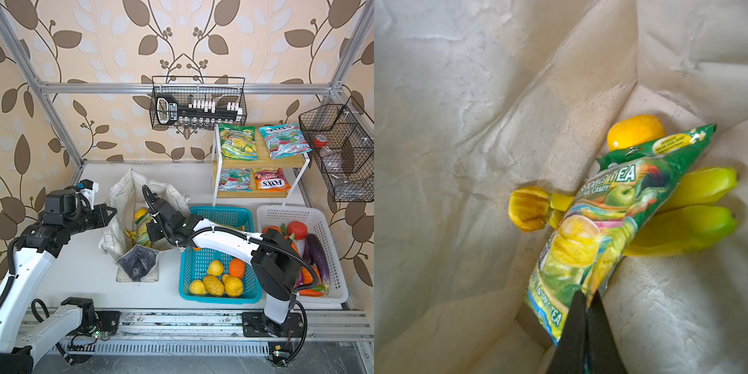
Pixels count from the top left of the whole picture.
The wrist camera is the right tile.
1. Say which is nearer to the lens: the point at column 434, row 319 or the point at column 377, row 271.
A: the point at column 377, row 271
B: the point at column 434, row 319
A
2. Is the point at column 585, row 262 or is the point at column 446, row 303 the farther one from the camera?
A: the point at column 446, row 303
B: the point at column 585, row 262
A
3. If you measured from the camera, how much farther would the point at column 489, row 349 be than the point at column 710, row 176?
A: 11 cm
B: 5 cm
C: 1 cm
D: 3 cm
B
4. Tell me how far into the scene the round orange at pixel column 635, row 131 sits, measured from the camera.
A: 9 cm
B: 17 cm
B
5. Need depth of the point at column 682, row 25 from the camera.
A: 13 cm
B: 9 cm
B
6. Measure the straight-line distance from the round orange at pixel column 635, row 131 to the point at column 710, row 176.
A: 4 cm
B: 7 cm
B
